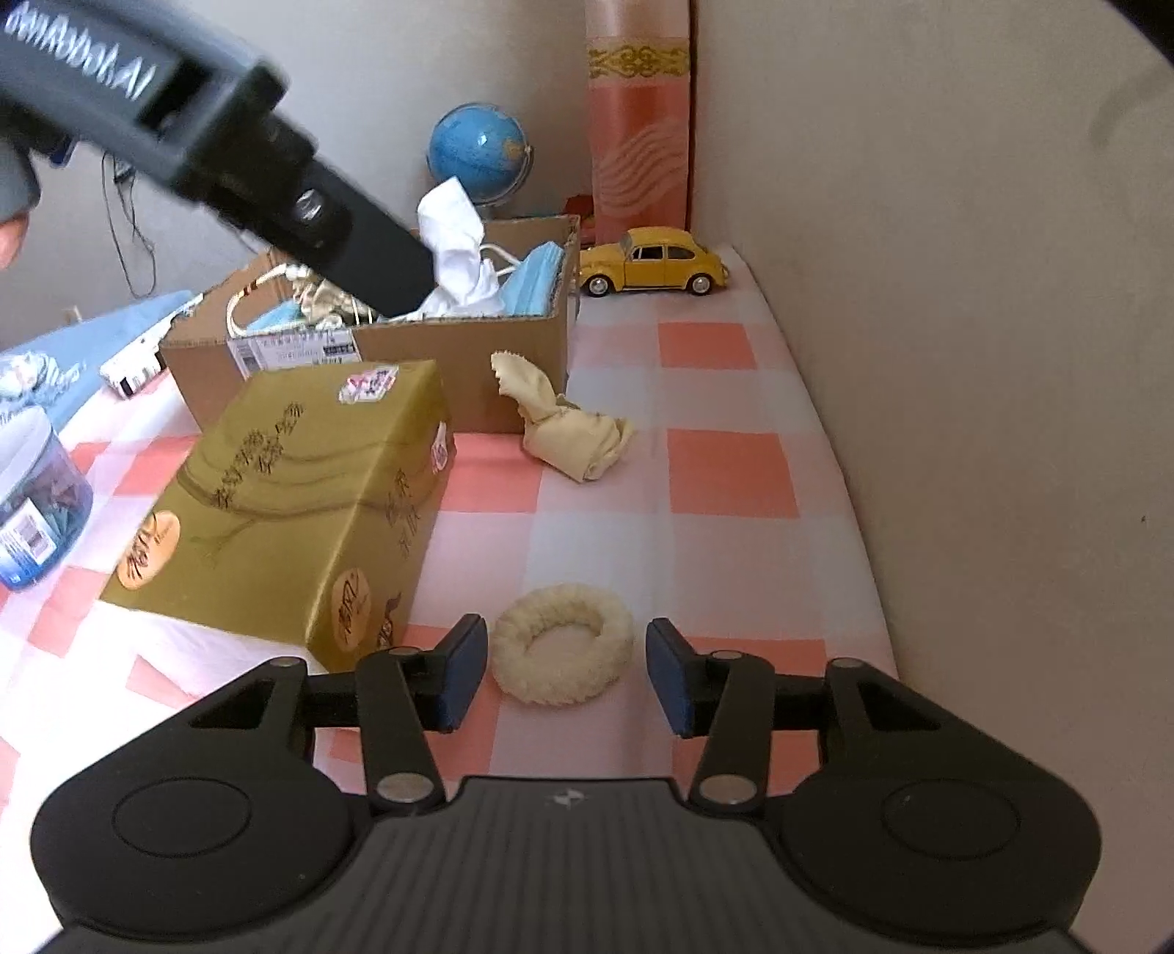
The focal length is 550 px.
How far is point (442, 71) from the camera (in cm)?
88.3
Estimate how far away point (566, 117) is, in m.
0.961
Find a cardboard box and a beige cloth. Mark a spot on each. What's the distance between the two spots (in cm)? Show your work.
Cardboard box: at (287, 538), depth ≈ 14.3 cm
Beige cloth: at (580, 442), depth ≈ 22.1 cm
Offset in the image plane ≈ 9.3 cm
Depth offset = 22.1 - 14.3 = 7.8 cm
Distance = √(offset in the image plane² + depth offset²) = √(9.3² + 7.8²) = 12.1 cm
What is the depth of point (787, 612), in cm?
18.5
